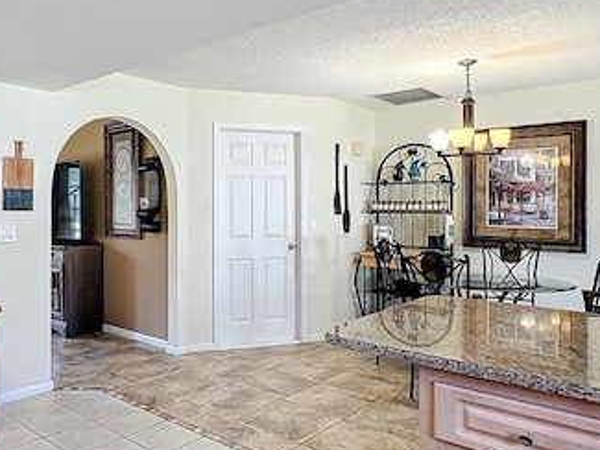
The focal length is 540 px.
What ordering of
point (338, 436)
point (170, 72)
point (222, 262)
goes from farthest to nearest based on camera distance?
point (222, 262)
point (170, 72)
point (338, 436)

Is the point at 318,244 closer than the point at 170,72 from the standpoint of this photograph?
No

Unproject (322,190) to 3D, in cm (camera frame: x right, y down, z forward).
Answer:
(18, -35, 549)

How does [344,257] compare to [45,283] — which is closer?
[45,283]

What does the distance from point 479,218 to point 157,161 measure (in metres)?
3.06

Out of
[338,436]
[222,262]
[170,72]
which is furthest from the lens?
[222,262]

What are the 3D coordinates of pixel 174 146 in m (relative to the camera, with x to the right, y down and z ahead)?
(-1.11, -0.69, 4.60)

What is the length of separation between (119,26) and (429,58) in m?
2.39

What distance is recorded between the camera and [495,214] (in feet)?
17.6

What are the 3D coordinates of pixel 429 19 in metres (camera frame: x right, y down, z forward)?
(0.71, -1.18, 3.21)

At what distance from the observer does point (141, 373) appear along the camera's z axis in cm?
416

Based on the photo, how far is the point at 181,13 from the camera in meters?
2.25

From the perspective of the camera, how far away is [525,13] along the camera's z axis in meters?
3.21

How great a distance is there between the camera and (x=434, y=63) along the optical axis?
4.15 metres

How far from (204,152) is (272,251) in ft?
3.88

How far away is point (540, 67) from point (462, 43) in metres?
1.02

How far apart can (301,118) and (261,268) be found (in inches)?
59.3

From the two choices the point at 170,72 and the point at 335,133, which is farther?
the point at 335,133

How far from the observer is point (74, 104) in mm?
3730

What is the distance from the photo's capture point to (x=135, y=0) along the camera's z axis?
2.08m

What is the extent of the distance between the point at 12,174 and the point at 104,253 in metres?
2.20

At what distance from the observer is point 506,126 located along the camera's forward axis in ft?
17.4

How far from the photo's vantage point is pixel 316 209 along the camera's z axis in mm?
5458
